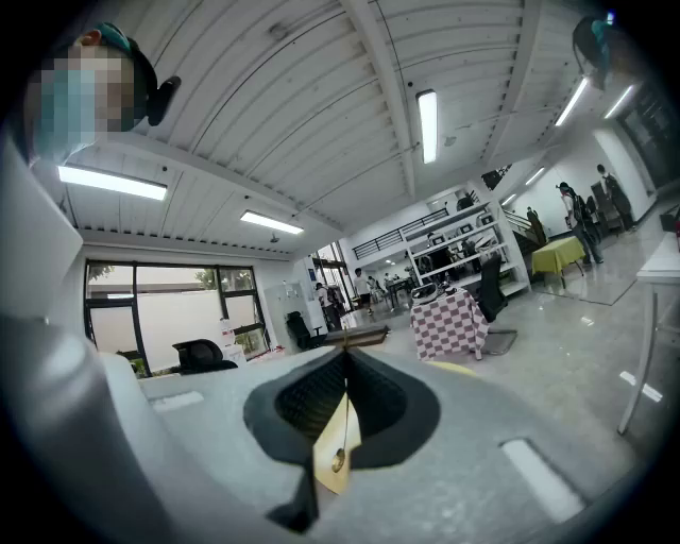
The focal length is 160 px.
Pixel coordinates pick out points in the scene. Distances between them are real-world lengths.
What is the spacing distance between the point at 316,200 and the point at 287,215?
2.158 feet

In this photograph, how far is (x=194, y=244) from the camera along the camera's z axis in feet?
8.37

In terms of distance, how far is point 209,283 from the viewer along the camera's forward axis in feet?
9.97

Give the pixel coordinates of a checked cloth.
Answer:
(451, 320)

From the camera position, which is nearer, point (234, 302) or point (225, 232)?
point (225, 232)

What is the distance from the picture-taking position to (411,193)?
3246 mm

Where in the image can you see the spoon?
[339, 459]

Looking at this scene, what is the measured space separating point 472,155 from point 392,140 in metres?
2.26

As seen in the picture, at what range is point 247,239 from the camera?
10.847ft

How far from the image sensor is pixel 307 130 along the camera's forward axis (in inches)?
58.15

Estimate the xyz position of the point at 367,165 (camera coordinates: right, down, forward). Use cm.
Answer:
(37.5, -168.2, 234.7)

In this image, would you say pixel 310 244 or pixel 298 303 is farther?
pixel 310 244

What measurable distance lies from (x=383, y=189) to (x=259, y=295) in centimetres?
394.1

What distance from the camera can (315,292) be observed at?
207.29 inches

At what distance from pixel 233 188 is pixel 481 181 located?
4.76 metres

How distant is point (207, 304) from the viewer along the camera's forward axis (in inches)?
113.10

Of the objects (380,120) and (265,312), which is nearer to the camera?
(380,120)

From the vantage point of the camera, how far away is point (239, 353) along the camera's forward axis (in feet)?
7.97

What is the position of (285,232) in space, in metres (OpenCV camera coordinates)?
(-1.390, -0.858, 3.630)
